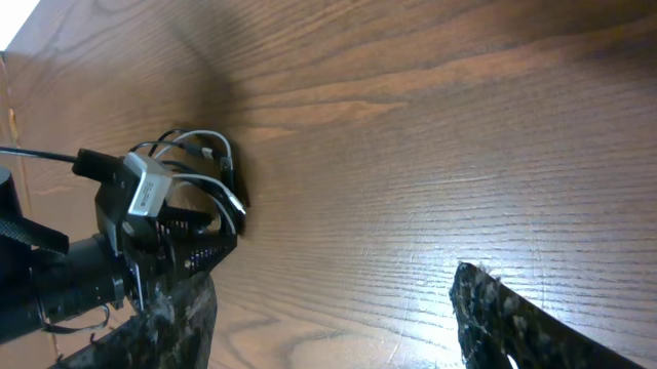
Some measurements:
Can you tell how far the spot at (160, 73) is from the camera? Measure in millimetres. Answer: roughly 406 millimetres
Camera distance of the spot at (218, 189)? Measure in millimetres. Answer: roughly 343 millimetres
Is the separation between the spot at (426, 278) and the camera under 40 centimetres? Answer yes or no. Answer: yes
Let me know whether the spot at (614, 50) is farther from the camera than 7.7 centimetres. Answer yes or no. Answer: yes
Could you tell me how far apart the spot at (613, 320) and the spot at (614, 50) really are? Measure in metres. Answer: roughly 0.144 metres
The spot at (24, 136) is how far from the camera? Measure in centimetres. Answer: roughly 75.9 centimetres
